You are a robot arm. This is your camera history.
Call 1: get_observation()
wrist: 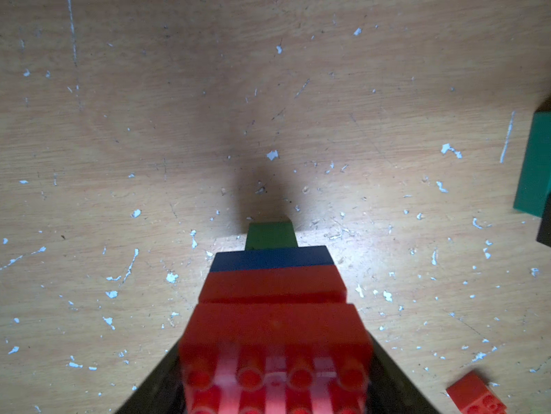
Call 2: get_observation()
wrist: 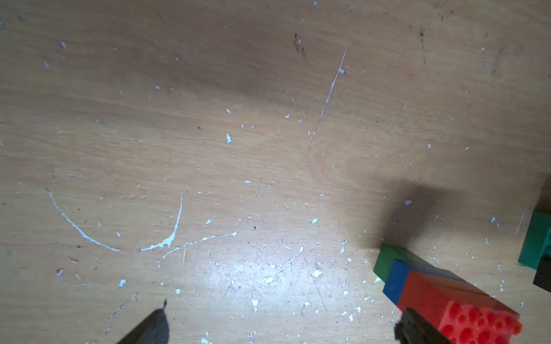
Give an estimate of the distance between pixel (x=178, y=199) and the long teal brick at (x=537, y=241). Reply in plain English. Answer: About 39.8 cm apart.
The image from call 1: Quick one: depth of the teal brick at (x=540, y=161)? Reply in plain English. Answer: Maybe 15.3 cm.
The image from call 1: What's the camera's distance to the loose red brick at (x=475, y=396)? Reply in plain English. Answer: Estimated at 21.5 cm.
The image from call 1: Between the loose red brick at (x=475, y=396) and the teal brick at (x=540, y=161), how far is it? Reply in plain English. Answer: My estimate is 20.1 cm.
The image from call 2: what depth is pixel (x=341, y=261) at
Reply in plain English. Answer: About 23.5 cm from the camera.
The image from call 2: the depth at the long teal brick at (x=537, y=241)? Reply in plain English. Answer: 26.4 cm or so.
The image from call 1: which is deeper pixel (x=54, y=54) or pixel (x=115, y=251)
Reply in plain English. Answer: That's pixel (x=115, y=251).
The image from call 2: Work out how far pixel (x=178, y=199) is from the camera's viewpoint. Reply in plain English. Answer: Looks like 20.0 cm.
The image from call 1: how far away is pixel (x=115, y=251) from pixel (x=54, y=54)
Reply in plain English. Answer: Best guess: 11.7 cm.
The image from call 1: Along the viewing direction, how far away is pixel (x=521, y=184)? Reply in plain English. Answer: About 16.6 cm from the camera.
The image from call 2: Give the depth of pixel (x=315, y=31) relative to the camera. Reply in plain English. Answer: 20.4 cm from the camera.
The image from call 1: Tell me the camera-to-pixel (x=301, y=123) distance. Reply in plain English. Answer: About 14.7 cm.
